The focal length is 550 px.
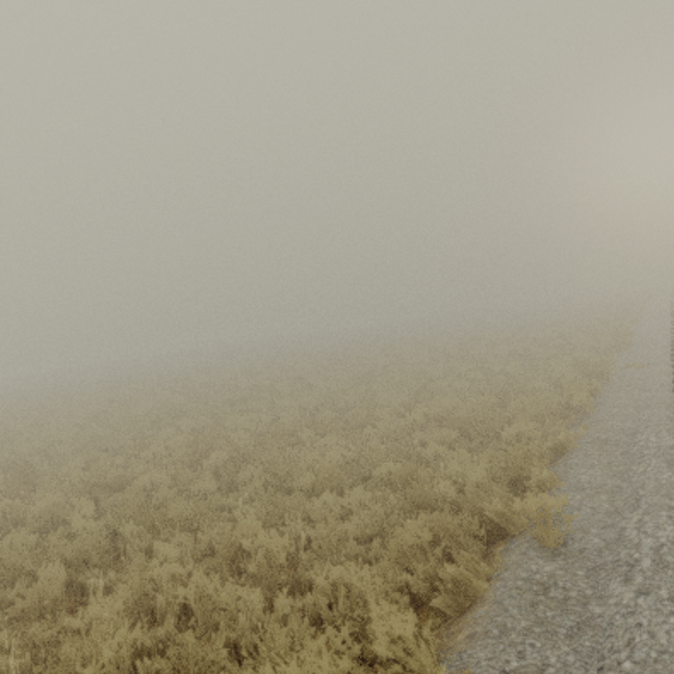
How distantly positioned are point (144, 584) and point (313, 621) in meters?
2.02

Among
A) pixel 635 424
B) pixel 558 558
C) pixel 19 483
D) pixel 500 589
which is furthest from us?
pixel 19 483

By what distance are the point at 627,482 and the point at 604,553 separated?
7.22 ft

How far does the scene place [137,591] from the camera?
6984 millimetres

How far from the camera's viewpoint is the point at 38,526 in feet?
29.0

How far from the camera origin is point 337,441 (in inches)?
489

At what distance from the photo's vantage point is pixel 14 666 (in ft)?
17.1

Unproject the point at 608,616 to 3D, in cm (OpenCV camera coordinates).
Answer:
(212, 222, 496)

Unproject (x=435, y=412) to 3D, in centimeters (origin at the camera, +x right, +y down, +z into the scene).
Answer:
(227, 177, 1393)

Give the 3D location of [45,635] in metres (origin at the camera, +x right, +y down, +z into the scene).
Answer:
(-3.00, 3.02, 5.52)

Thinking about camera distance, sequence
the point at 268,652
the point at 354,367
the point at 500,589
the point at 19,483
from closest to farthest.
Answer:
the point at 268,652, the point at 500,589, the point at 19,483, the point at 354,367

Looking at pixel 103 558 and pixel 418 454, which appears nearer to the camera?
pixel 103 558

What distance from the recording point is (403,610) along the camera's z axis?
519 centimetres

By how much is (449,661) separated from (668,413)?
7.58 m

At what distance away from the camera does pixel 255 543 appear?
6.95m

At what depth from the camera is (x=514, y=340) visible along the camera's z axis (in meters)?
28.0

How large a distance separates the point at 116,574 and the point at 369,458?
15.2 ft

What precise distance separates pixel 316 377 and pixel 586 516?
647 inches

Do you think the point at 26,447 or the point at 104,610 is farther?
the point at 26,447

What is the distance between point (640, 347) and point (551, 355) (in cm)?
279

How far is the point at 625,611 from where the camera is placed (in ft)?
16.1

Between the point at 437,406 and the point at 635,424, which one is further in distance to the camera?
the point at 437,406

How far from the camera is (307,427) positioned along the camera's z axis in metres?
13.2
